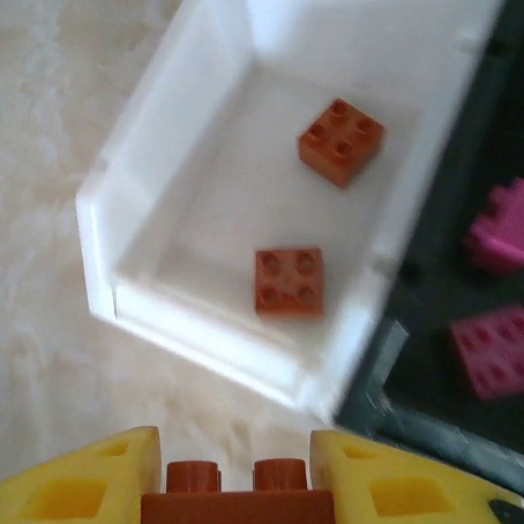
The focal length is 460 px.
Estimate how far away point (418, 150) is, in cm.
15.7
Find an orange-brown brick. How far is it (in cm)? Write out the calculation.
Position in the image: (344, 137)
Endpoints: (316, 169), (365, 114)
Size in the image = √((365 − 316)² + (169 − 114)²) = 74 px
Actual size ≈ 3.5 cm
Depth = focal length × actual size ÷ size in the image = 460 × 3.5 ÷ 74 = 21.8 cm
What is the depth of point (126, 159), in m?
0.185
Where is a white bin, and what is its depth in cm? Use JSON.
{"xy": [197, 181], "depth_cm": 25.1}
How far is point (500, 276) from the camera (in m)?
0.210
